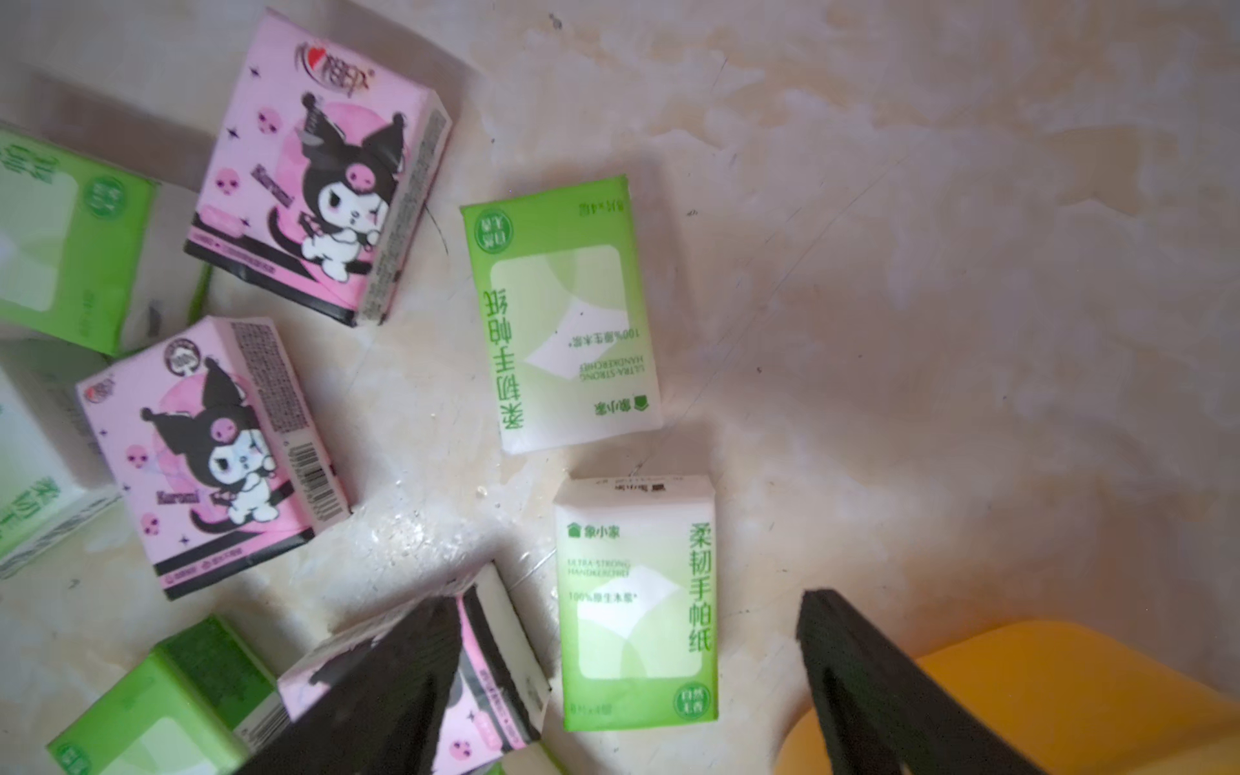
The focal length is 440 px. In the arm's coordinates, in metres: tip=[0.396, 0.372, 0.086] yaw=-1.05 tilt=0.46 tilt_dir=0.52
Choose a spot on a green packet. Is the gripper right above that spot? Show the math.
Green packet: at (635, 528)
Spot straight below the gripper: (623, 550)
Gap right in the picture ≈ 0.003 m
Gap up in the picture ≈ 0.006 m
Picture right, in the arm's axes = (cos(yaw), sin(yaw)) = (cos(-1.05), sin(-1.05)) = (0.498, -0.867)
Picture up, in the arm's axes = (-sin(yaw), cos(yaw)) = (0.867, 0.498)
Move = gap right * picture right + gap up * picture up = 0.003 * (0.498, -0.867) + 0.006 * (0.867, 0.498) = (0.007, 0.000) m
New position = tip + move = (0.396, 0.372) + (0.007, 0.000) = (0.403, 0.372) m
Length of the move = sqrt(0.007^2 + 0.000^2) = 0.007 m
Lined up (within 0.02 m)? 0.007 < 0.02, so yes
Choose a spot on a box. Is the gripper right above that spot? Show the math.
Box: at (553, 251)
Spot straight below the gripper: (623, 550)
Gap right in the picture ≈ -0.021 m
Gap up in the picture ≈ 0.087 m
Picture right, in the arm's axes = (cos(yaw), sin(yaw)) = (cos(-1.05), sin(-1.05)) = (0.498, -0.867)
Picture up, in the arm's axes = (-sin(yaw), cos(yaw)) = (0.867, 0.498)
Move = gap right * picture right + gap up * picture up = -0.021 * (0.498, -0.867) + 0.087 * (0.867, 0.498) = (0.065, 0.062) m
New position = tip + move = (0.396, 0.372) + (0.065, 0.062) = (0.461, 0.434) m
Length of the move = sqrt(0.065^2 + 0.062^2) = 0.090 m
Lined up (within 0.02 m)? 0.090 >= 0.02, so no
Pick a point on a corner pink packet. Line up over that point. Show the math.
Corner pink packet: at (329, 146)
Spot straight below the gripper: (623, 550)
Gap right in the picture ≈ -0.088 m
Gap up in the picture ≈ 0.115 m
Picture right, in the arm's axes = (cos(yaw), sin(yaw)) = (cos(-1.05), sin(-1.05)) = (0.498, -0.867)
Picture up, in the arm's axes = (-sin(yaw), cos(yaw)) = (0.867, 0.498)
Move = gap right * picture right + gap up * picture up = -0.088 * (0.498, -0.867) + 0.115 * (0.867, 0.498) = (0.056, 0.134) m
New position = tip + move = (0.396, 0.372) + (0.056, 0.134) = (0.452, 0.506) m
Length of the move = sqrt(0.056^2 + 0.134^2) = 0.145 m
Already lined up (within 0.02 m)? 0.145 >= 0.02, so no
